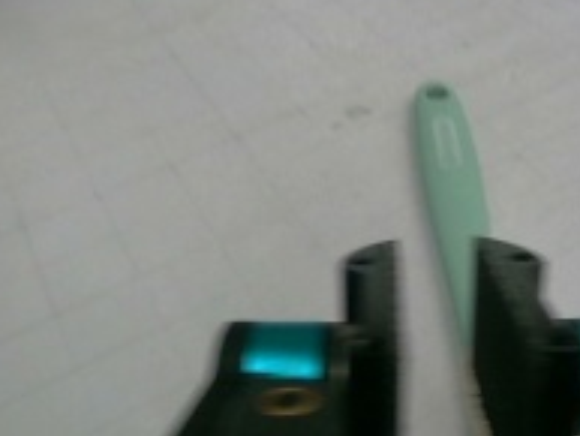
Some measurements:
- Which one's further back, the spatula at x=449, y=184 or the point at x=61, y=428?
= spatula at x=449, y=184
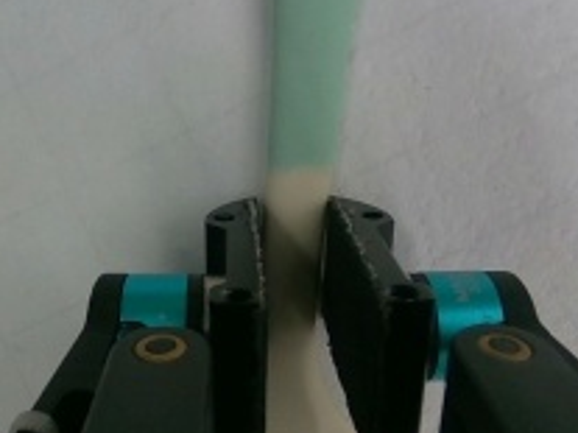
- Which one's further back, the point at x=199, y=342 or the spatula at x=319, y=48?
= spatula at x=319, y=48
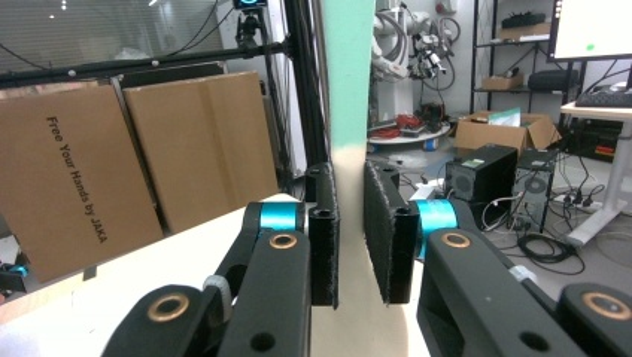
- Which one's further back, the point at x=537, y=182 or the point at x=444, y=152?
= point at x=444, y=152
